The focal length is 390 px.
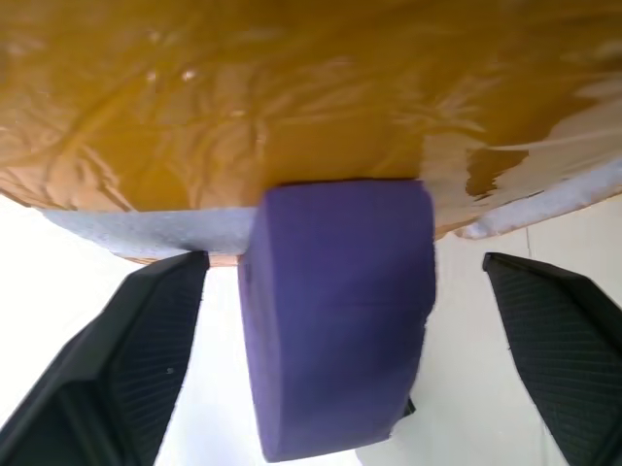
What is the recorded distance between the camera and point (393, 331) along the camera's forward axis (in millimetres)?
68

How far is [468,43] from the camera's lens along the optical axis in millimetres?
37

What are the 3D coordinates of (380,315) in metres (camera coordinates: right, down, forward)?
(0.012, 0.014, 0.066)

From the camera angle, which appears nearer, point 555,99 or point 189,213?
point 555,99

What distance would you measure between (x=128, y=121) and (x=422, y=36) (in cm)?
3.5

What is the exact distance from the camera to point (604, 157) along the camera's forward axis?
63 millimetres

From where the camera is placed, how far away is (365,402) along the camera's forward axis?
0.07 m

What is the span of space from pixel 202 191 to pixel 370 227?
0.03 metres

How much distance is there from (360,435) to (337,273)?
3.7 centimetres

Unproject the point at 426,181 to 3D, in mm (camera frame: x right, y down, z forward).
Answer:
(20, -9, 65)

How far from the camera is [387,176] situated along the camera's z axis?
2.45 inches

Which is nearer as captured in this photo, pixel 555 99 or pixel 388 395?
pixel 555 99

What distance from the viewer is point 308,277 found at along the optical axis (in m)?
0.06

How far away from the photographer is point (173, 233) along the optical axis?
86mm

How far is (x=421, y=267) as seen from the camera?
0.07 meters

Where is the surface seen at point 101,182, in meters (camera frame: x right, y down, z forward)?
(-0.033, -0.009, 0.061)

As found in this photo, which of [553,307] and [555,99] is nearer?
[555,99]

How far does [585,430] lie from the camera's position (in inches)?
2.59

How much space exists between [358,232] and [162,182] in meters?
0.03

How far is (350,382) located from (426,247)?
28 millimetres

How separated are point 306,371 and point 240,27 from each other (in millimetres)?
53
